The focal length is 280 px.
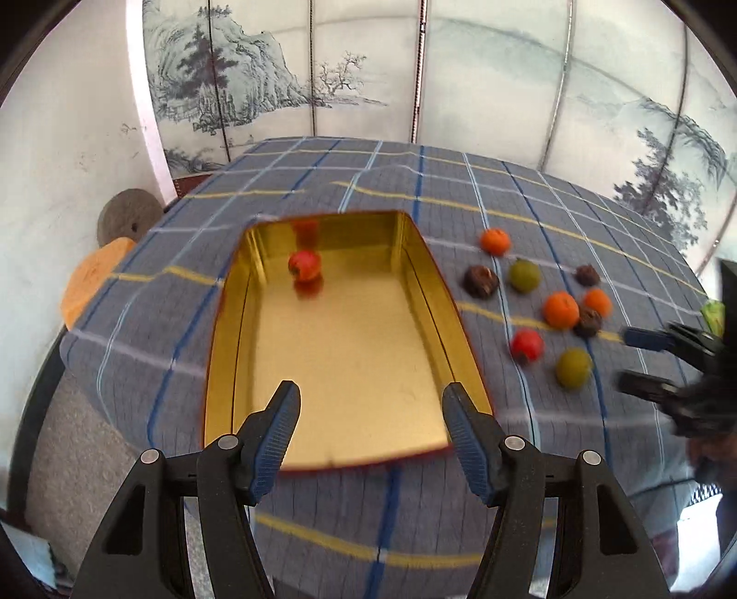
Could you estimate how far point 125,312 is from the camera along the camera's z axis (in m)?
0.23

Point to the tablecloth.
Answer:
(322, 184)

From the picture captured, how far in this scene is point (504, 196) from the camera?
439 millimetres

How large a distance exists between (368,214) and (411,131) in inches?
31.54

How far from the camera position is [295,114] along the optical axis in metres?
1.00

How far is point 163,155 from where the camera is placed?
3.795ft

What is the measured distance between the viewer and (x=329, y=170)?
1.555 ft

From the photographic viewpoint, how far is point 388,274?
0.958 feet

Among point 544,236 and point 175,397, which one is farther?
point 544,236

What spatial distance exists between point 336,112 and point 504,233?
0.99 meters

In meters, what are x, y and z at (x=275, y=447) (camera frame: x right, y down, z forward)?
(-0.031, 0.044, 0.081)

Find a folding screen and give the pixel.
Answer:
(459, 68)

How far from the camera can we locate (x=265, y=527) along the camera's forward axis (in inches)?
5.94

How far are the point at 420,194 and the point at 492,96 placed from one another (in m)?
0.68

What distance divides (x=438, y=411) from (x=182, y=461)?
0.18 m

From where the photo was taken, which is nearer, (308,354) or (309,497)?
(309,497)

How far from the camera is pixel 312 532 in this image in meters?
0.15

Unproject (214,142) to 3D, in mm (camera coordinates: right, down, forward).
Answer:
(-803, -881, 1119)

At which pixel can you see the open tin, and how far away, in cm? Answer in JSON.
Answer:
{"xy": [231, 360], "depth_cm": 20.0}

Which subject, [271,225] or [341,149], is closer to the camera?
[271,225]
